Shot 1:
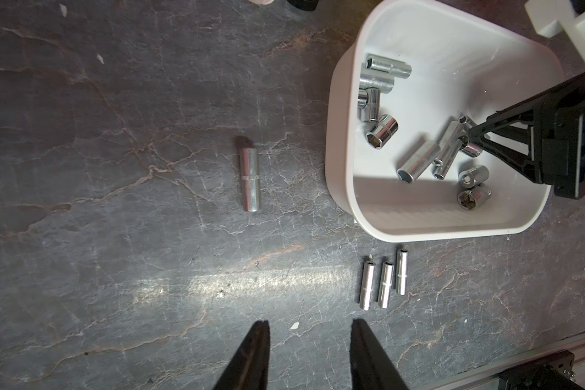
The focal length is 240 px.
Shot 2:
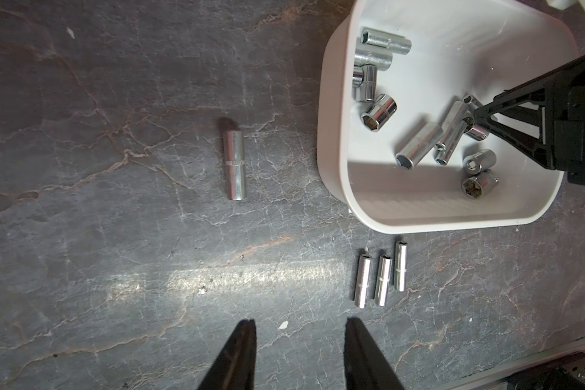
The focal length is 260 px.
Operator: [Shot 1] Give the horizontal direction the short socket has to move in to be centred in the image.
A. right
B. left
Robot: B. left
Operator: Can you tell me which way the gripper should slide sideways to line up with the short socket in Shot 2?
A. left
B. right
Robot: B. right
